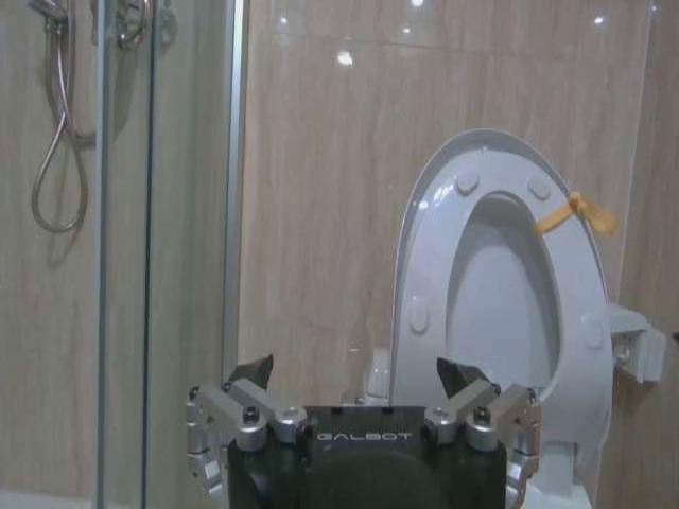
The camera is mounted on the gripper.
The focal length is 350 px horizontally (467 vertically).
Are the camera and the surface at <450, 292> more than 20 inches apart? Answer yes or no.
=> yes
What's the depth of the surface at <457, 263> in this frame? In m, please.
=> 0.677 meters
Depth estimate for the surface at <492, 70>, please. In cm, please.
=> 95.4 centimeters
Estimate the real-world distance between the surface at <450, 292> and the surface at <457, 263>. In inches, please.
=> 1.8 inches
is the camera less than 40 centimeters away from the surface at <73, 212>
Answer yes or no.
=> no
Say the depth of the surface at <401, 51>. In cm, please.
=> 96.6 centimeters
